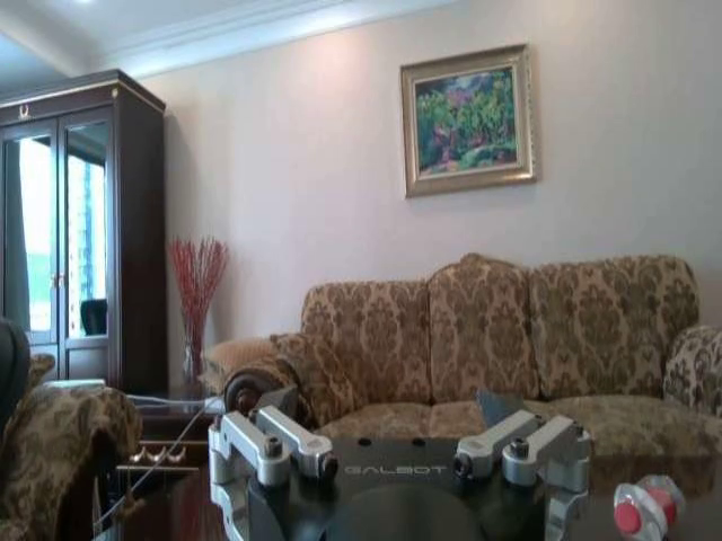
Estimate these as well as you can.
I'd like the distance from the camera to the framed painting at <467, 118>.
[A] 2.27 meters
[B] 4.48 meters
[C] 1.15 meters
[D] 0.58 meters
A
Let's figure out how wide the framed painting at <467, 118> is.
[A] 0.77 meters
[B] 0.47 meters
A
